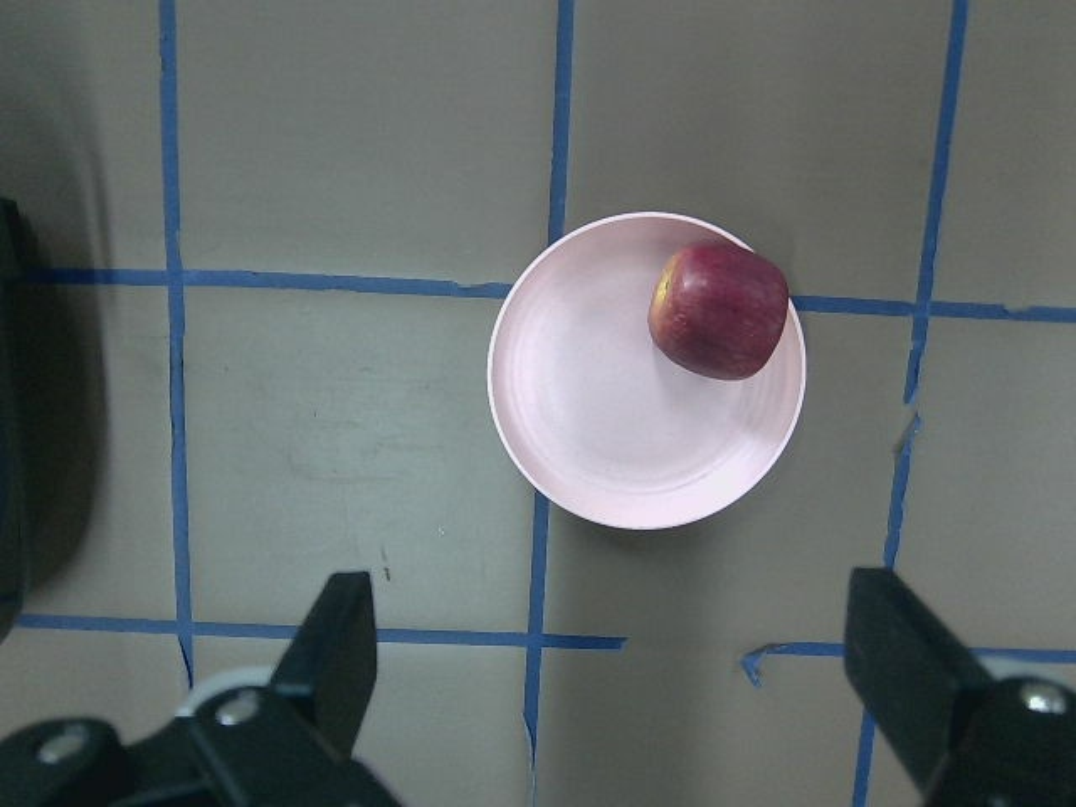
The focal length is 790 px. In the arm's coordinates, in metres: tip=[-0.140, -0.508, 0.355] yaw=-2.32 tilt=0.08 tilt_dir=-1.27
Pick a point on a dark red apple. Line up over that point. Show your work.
Dark red apple: pixel (718, 306)
Going straight down, the gripper lands at: (561, 386)
Gap right in the picture ≈ 0.084 m
Gap up in the picture ≈ 0.051 m
Picture right, in the arm's axes = (cos(yaw), sin(yaw)) = (cos(-2.32), sin(-2.32)) = (-0.681, -0.732)
Picture up, in the arm's axes = (-sin(yaw), cos(yaw)) = (0.732, -0.681)
Move = gap right × picture right + gap up × picture up = 0.084 × (-0.681, -0.732) + 0.051 × (0.732, -0.681) = (-0.020, -0.096) m
New position = tip + move = (-0.140, -0.508) + (-0.020, -0.096) = (-0.160, -0.604) m
Length of the move = √((-0.020)² + (-0.096)²) = 0.098 m
Lined up before the move (within 0.02 m)? 0.098 ≥ 0.02, so no
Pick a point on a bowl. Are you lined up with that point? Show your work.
Bowl: pixel (632, 441)
Going straight down, the gripper lands at: (561, 386)
Gap right in the picture ≈ 0.047 m
Gap up in the picture ≈ -0.037 m
Picture right, in the arm's axes = (cos(yaw), sin(yaw)) = (cos(-2.32), sin(-2.32)) = (-0.681, -0.732)
Picture up, in the arm's axes = (-sin(yaw), cos(yaw)) = (0.732, -0.681)
Move = gap right × picture right + gap up × picture up = 0.047 × (-0.681, -0.732) + (-0.037) × (0.732, -0.681) = (-0.059, -0.009) m
New position = tip + move = (-0.140, -0.508) + (-0.059, -0.009) = (-0.199, -0.517) m
Length of the move = √((-0.059)² + (-0.009)²) = 0.060 m
Lined up (within 0.02 m)? 0.060 ≥ 0.02, so no
